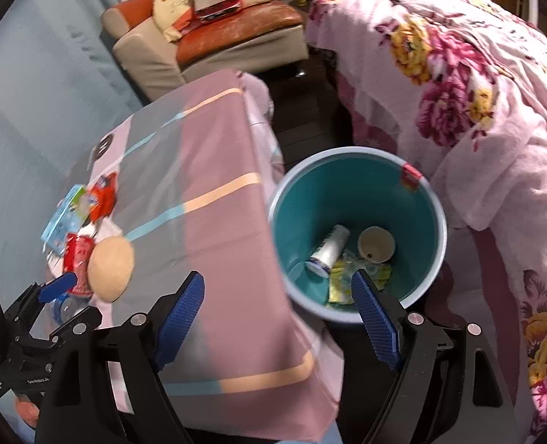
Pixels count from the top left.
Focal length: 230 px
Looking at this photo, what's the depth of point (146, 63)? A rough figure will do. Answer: Approximately 762 mm
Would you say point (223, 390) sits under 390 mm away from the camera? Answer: Yes
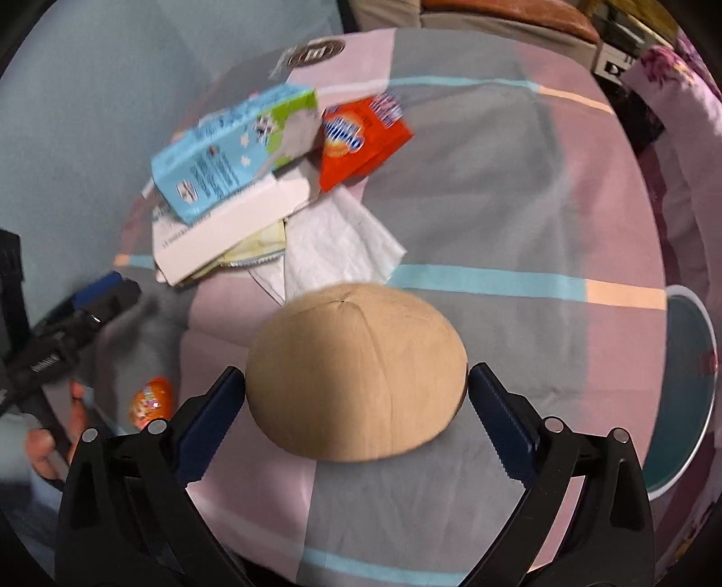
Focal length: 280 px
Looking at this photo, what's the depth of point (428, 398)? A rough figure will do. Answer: Approximately 94 mm
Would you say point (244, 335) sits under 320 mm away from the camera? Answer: Yes
